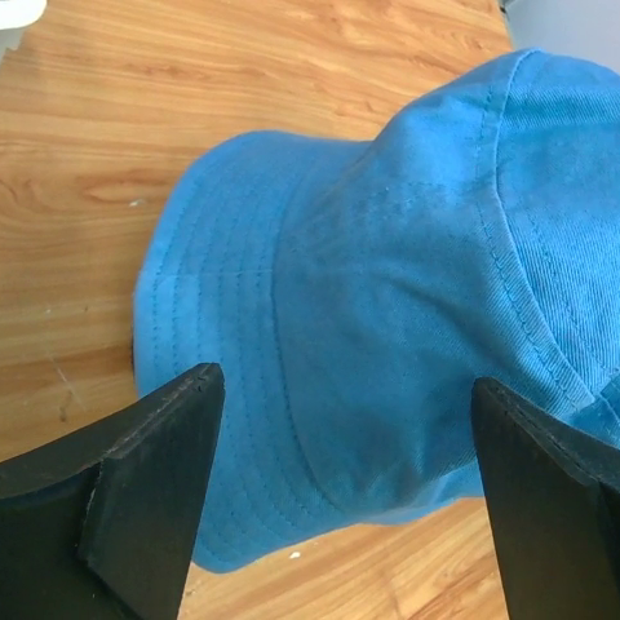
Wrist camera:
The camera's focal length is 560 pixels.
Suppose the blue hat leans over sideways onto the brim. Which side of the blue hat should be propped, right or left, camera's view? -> left
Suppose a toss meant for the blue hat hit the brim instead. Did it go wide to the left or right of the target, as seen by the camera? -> left
